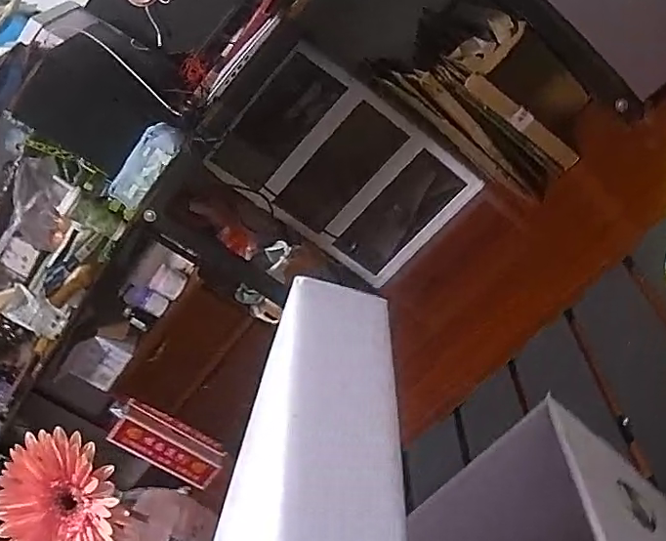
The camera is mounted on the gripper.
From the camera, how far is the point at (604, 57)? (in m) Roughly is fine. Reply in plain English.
Depth: 1.5 metres.
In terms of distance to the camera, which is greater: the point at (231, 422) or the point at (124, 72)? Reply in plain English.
The point at (231, 422), I'd say.
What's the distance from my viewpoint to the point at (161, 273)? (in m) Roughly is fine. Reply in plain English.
It's 2.0 metres away.
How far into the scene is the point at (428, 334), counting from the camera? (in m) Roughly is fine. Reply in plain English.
1.8 metres.
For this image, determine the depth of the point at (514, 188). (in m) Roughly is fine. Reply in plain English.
1.7 metres from the camera.
